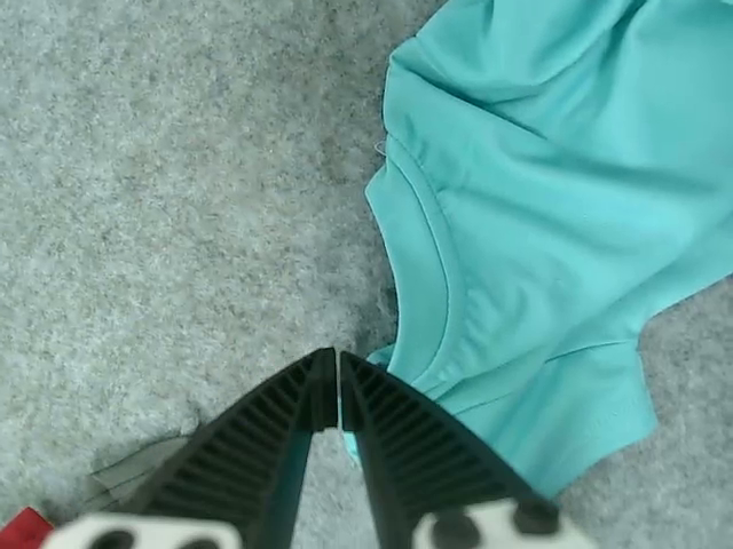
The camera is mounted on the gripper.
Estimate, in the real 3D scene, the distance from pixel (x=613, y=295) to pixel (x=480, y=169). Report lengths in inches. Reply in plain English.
The distance separating pixel (x=613, y=295) and pixel (x=480, y=169) is roughly 2.9 inches.

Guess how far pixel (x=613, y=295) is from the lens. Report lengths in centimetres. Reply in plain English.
Pixel (x=613, y=295) lies at roughly 21.0 centimetres from the camera.

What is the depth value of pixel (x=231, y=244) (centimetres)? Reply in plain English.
Pixel (x=231, y=244) lies at roughly 24.8 centimetres from the camera.

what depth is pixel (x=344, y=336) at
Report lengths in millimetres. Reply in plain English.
Relative to the camera, pixel (x=344, y=336) sits at a depth of 247 millimetres.

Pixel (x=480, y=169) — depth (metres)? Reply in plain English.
Relative to the camera, pixel (x=480, y=169) sits at a depth of 0.212 metres.

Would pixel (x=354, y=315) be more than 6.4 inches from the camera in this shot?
Yep.

